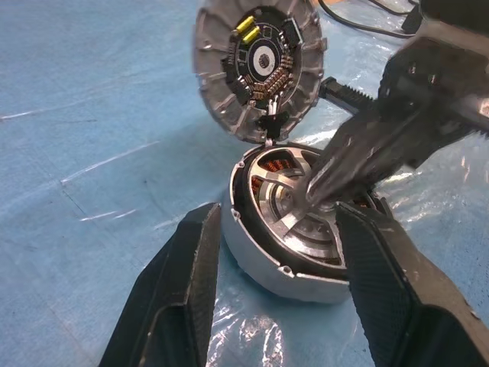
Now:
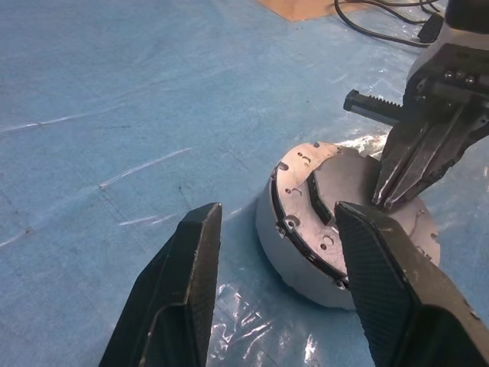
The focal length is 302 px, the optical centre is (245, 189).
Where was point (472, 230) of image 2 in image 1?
[447, 220]
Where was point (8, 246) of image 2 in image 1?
out of view
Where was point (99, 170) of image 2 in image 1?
[61, 165]
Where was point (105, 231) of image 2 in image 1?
[63, 226]
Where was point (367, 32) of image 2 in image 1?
[351, 24]
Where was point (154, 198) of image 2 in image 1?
[118, 192]
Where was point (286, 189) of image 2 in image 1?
moved
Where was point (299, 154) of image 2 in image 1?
moved
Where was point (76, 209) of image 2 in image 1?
[34, 204]
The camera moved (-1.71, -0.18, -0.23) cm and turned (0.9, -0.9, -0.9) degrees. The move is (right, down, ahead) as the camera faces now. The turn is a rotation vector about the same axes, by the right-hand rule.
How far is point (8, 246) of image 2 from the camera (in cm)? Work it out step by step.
In image 1: out of view, so can't triangulate
Depth by eye ~ 13.4 cm
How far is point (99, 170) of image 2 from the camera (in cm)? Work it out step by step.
In image 1: (61, 165)
Lens distortion: small
Corrected for the turn = (61, 165) rotated by (-0.9, 0.9, 0.9) degrees = (68, 167)
Parallax in x = 68 - 99 = -31 px
Pixels from centre = 68 - 245 = -177 px
Depth = (focal length * move right - pixels from centre * move ahead) / parallax = (302 * (-1.71) - (-177) * (-0.23)) / (-31) = (-516.42 - 40.71) / (-31) = -557.13 / (-31) = 18.0 cm
